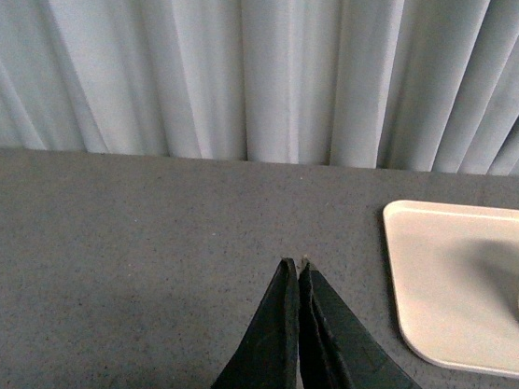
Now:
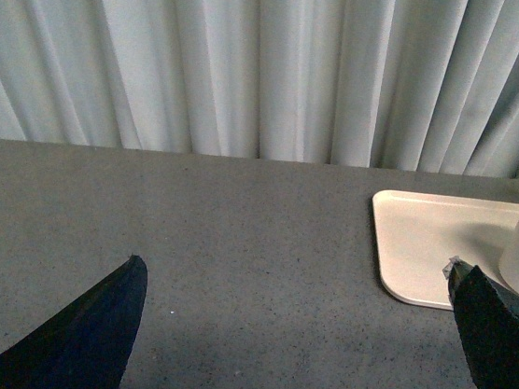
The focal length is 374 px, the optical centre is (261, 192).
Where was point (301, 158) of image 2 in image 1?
[295, 157]
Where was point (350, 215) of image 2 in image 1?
[356, 234]
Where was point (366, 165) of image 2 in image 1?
[372, 165]
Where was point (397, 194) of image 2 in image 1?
[411, 205]
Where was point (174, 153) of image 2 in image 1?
[146, 157]
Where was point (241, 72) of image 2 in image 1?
[220, 60]
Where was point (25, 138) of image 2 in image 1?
out of view
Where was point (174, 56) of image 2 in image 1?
[137, 43]
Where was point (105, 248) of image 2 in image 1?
[51, 292]
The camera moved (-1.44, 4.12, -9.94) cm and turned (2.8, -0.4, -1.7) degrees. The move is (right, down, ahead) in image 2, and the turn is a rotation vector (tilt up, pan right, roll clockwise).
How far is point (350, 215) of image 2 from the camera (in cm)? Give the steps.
Same point in image 1: (356, 234)
Lens distortion: small
Without the rotation = (356, 234) rotated by (-2.8, 0.4, 1.7) degrees = (358, 256)
Disparity in y = 256 - 215 = 41 px
Pixels from centre = 256 - 192 = 64 px
Depth = (focal length * move down - pixels from centre * move ahead) / disparity = (374 * 4.12 - 64 * (-9.94)) / 41 = (1540.88 - (-636.16)) / 41 = 2177.04 / 41 = 53.1 cm
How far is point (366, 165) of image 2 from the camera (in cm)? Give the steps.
Same point in image 1: (372, 165)
Lens distortion: small
Without the rotation = (372, 165) rotated by (-2.8, 0.4, 1.7) degrees = (375, 187)
Disparity in y = 187 - 165 = 22 px
Pixels from centre = 187 - 192 = -5 px
Depth = (focal length * move down - pixels from centre * move ahead) / disparity = (374 * 4.12 - (-5) * (-9.94)) / 22 = (1540.88 - 49.7) / 22 = 1491.18 / 22 = 67.8 cm
